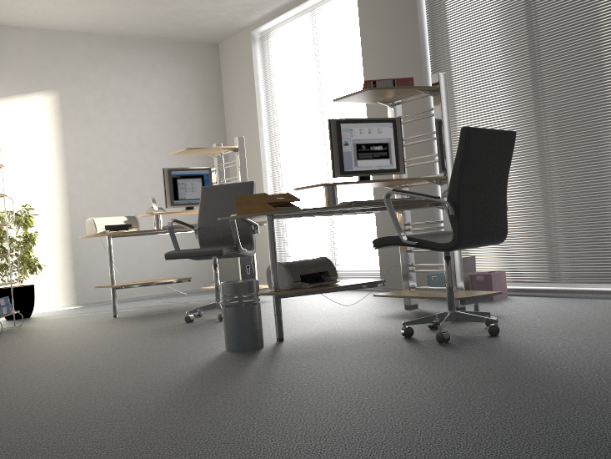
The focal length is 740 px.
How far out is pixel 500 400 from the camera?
240 cm

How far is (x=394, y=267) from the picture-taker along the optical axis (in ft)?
21.7

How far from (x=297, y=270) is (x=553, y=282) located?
6.74ft

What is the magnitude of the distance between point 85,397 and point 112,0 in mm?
5157

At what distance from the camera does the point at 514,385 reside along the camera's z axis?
2603 mm

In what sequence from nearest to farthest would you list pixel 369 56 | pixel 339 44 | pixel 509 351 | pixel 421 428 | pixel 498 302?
pixel 421 428 → pixel 509 351 → pixel 498 302 → pixel 369 56 → pixel 339 44

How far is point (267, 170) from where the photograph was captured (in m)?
8.52

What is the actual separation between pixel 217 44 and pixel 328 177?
2610 millimetres

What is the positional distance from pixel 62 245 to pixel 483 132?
566 cm

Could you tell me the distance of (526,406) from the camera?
2296mm

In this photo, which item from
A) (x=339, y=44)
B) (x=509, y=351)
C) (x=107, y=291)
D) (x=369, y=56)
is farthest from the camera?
(x=107, y=291)

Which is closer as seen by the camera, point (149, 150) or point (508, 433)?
point (508, 433)

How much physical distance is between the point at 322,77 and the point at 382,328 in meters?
3.77

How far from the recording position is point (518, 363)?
2974 millimetres

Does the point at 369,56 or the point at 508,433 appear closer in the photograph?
the point at 508,433

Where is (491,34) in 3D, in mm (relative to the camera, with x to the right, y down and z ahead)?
(1418, -1485, 5559)

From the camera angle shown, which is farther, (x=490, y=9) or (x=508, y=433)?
(x=490, y=9)

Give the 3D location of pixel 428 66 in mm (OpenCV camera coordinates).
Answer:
(1030, -1370, 6157)

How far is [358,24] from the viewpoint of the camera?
22.8 feet

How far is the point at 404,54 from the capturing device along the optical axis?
248 inches

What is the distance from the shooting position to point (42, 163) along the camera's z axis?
314 inches

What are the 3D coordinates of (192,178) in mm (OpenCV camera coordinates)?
(-1075, -489, 7110)

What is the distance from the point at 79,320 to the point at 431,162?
3513 millimetres
